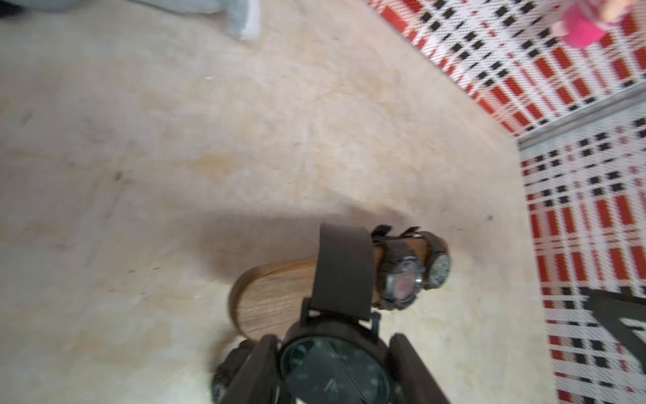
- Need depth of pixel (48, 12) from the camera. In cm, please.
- approx. 23.1 cm
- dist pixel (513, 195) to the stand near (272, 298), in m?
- approx. 0.709 m
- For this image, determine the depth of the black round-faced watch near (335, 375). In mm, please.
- approx. 83 mm
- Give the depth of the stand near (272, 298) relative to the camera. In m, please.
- approx. 0.183 m
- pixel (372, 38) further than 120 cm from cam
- no
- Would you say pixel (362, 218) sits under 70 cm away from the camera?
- yes
